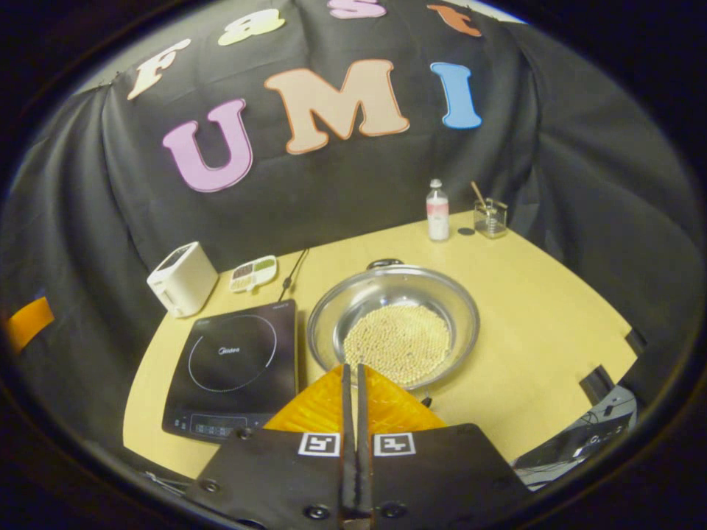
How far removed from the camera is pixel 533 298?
14.96 inches

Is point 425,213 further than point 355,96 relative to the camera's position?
Yes

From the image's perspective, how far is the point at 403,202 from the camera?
2.350 feet

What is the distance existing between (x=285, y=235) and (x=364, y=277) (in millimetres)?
374

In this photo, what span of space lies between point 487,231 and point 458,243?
3.92 inches

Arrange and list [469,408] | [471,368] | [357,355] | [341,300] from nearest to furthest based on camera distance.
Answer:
[469,408], [471,368], [357,355], [341,300]

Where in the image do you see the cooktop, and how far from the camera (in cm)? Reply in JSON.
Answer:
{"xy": [237, 364], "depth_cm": 33.5}

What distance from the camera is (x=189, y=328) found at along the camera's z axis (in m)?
0.519

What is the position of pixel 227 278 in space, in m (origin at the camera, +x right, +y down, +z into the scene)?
(-0.430, 0.050, 0.722)

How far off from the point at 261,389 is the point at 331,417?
28.4 centimetres

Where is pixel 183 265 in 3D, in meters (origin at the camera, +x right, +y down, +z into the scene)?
(-0.476, -0.002, 0.537)

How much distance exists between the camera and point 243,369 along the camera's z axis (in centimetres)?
32.6

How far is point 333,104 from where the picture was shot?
19.79 inches

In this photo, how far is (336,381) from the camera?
0.112 meters

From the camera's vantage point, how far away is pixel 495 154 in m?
0.647

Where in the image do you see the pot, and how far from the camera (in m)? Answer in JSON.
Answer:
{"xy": [395, 324], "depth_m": 0.417}

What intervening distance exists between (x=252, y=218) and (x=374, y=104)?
52.7 cm

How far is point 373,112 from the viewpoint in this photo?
1.753ft

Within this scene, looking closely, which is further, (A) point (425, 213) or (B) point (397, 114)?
(A) point (425, 213)
